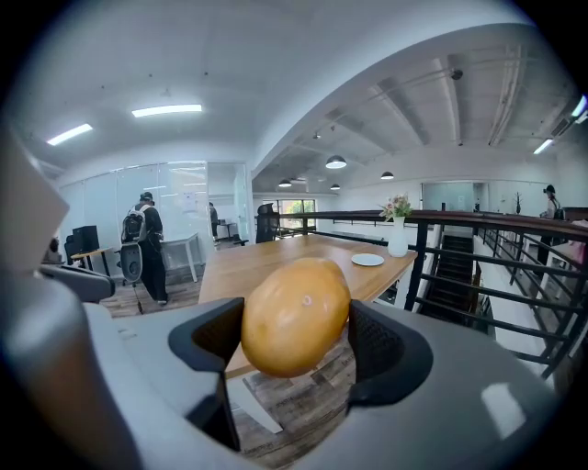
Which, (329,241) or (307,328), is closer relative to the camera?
(307,328)

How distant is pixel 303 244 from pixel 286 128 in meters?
1.762

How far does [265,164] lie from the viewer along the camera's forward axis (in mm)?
2962

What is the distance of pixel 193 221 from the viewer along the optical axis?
9.132 feet

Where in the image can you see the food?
[296,312]

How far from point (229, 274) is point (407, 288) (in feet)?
3.320

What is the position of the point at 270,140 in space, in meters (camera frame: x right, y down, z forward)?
(-0.455, -1.715, 2.248)

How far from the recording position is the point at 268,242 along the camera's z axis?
120.8cm

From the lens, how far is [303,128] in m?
1.621

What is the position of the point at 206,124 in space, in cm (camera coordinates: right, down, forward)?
(-218.1, -268.9, 251.3)

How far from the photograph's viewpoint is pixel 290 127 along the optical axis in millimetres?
1613

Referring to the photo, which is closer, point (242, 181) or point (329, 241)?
point (329, 241)

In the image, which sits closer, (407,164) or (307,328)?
(307,328)

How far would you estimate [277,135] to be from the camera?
2004mm

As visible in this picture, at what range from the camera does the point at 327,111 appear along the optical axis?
1.240 m

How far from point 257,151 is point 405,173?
5.466 m

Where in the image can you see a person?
(147, 240)

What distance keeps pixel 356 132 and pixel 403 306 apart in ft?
15.130

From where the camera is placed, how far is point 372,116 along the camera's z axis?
2773 millimetres
